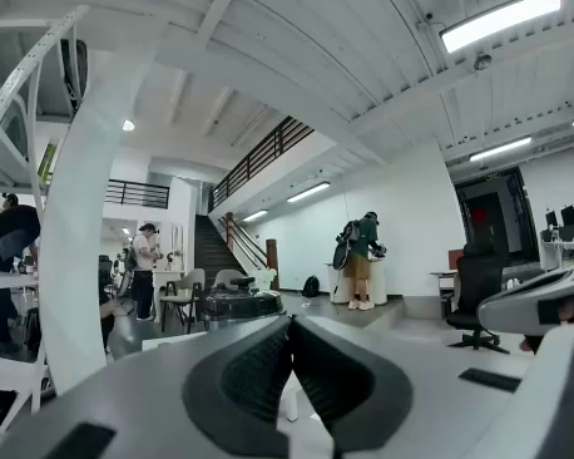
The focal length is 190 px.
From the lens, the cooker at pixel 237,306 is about 521 millimeters away.
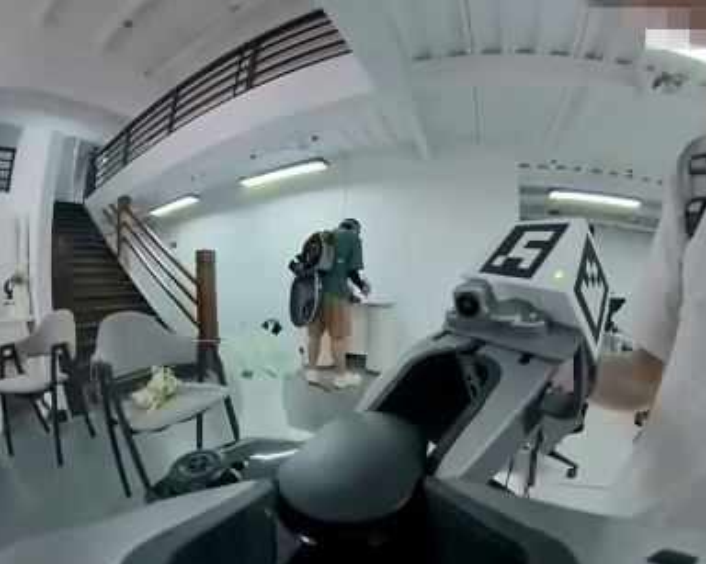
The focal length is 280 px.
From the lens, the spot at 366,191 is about 3266 millimeters away.
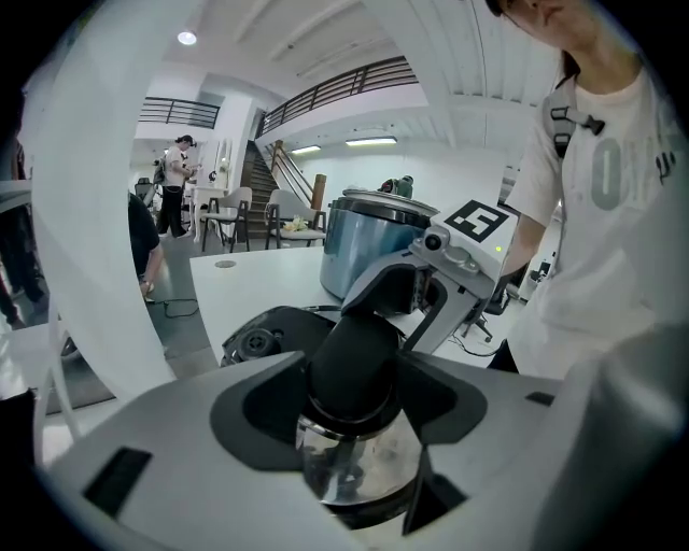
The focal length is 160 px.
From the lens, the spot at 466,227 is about 141 millimeters away.
